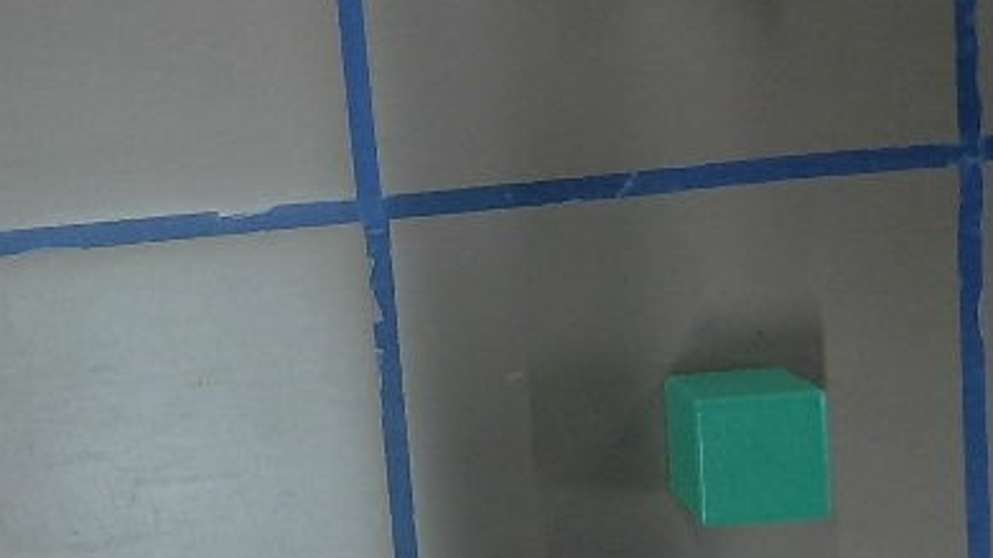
Does the green cube at pixel (747, 431) span more than 10 cm in width?
Answer: no
Would the green cube at pixel (747, 431) need to be nudged right or left to be horizontally centred in the image?
Answer: left
